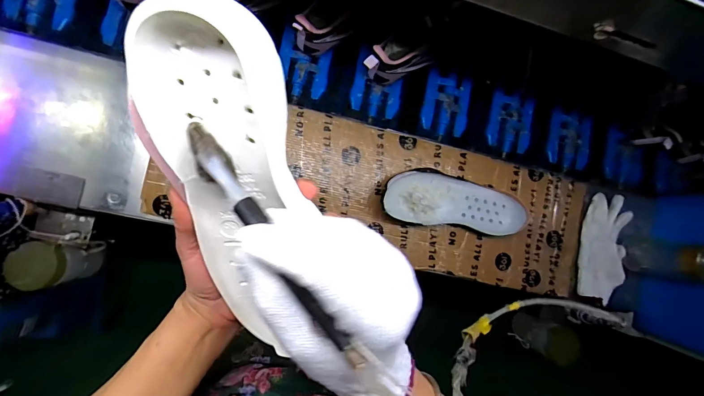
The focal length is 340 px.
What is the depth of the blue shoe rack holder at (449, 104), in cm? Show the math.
Edge pixels: (453, 74), (439, 139)
True size ≈ 12.6 cm
Apparent size = √((453 - 439)² + (139 - 74)²) = 66 px
Distance from the camera = focal length × true size / apparent size = 340 × 12.6 / 66 = 64.9 cm
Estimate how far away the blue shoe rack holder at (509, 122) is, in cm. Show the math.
Edge pixels: (517, 95), (503, 156)
True size ≈ 12.1 cm
Apparent size = √((517 - 503)² + (156 - 95)²) = 63 px
Distance from the camera = focal length × true size / apparent size = 340 × 12.1 / 63 = 65.3 cm
